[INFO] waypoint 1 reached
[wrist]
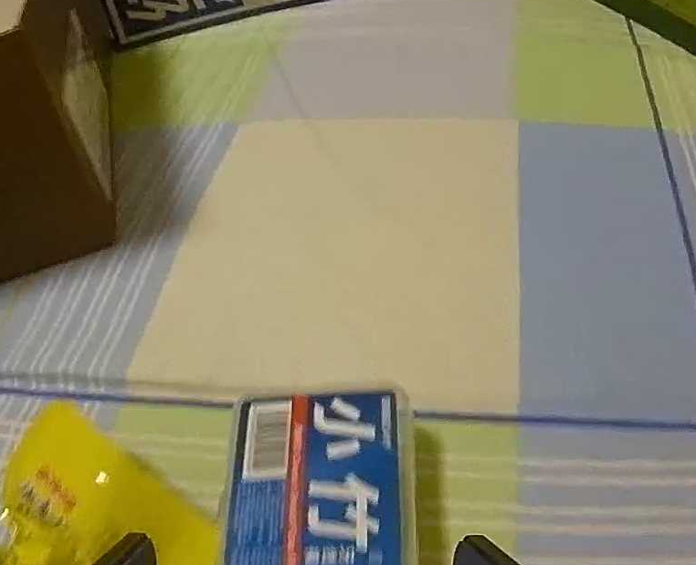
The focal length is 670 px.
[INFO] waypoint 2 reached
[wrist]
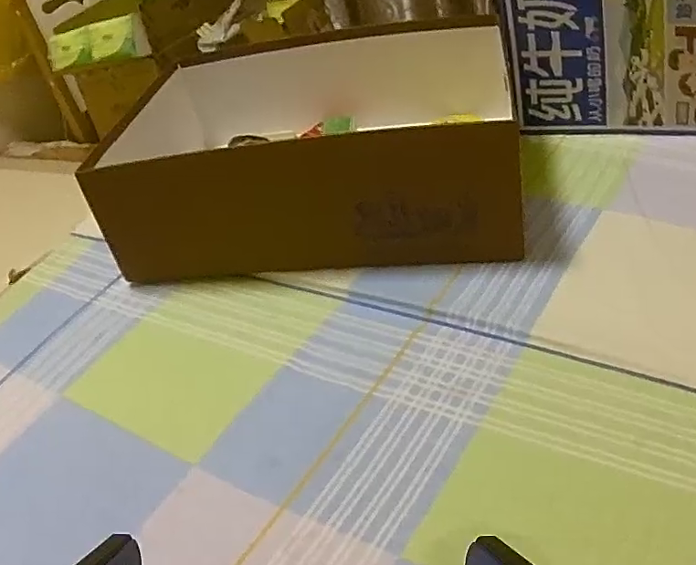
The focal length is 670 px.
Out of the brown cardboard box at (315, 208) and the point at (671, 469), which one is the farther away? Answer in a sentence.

For the brown cardboard box at (315, 208) versus the point at (671, 469), the deeper object is the brown cardboard box at (315, 208).

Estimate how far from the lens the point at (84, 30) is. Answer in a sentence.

The point at (84, 30) is at a depth of 134.2 cm.

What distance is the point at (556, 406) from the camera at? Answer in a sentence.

Measured from the camera, the point at (556, 406) is 39.6 cm away.

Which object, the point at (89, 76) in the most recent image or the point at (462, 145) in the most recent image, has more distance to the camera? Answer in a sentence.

Comparing the point at (462, 145) in the most recent image and the point at (89, 76) in the most recent image, the more distant object is the point at (89, 76) in the most recent image.

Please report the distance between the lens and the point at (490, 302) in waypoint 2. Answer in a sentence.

From the lens, the point at (490, 302) in waypoint 2 is about 47.9 cm away.

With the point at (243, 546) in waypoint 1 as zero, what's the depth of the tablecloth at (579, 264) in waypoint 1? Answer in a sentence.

The difference in camera distance, the tablecloth at (579, 264) in waypoint 1 minus the point at (243, 546) in waypoint 1, is 9.7 cm.

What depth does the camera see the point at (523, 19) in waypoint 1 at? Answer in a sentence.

Measured from the camera, the point at (523, 19) in waypoint 1 is 41.6 cm away.

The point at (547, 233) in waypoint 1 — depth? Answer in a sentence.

From the lens, the point at (547, 233) in waypoint 1 is about 28.3 cm away.

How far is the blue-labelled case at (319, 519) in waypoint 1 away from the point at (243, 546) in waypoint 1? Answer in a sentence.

The distance of the blue-labelled case at (319, 519) in waypoint 1 from the point at (243, 546) in waypoint 1 is about 2.2 cm.

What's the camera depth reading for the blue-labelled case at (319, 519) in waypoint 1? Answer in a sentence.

The blue-labelled case at (319, 519) in waypoint 1 is at a depth of 17.6 cm.

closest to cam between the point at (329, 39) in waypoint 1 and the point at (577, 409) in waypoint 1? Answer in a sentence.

Of the point at (329, 39) in waypoint 1 and the point at (577, 409) in waypoint 1, the lower depth value goes to the point at (577, 409) in waypoint 1.

